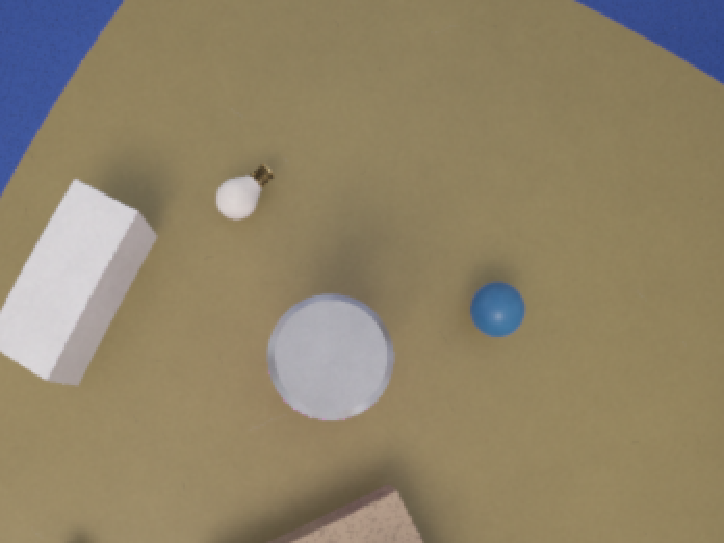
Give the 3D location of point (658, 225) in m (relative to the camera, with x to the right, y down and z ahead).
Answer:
(0.255, -0.040, 0.486)

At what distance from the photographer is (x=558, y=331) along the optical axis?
45.4 cm

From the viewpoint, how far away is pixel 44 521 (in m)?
0.382

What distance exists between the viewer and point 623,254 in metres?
0.475

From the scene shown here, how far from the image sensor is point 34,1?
3.908 feet

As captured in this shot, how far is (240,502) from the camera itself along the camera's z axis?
402 mm

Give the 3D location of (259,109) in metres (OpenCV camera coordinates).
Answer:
(-0.081, -0.129, 0.472)

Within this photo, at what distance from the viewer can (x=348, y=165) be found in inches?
18.41

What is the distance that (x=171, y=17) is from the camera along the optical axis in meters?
0.485

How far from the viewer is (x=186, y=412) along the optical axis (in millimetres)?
413
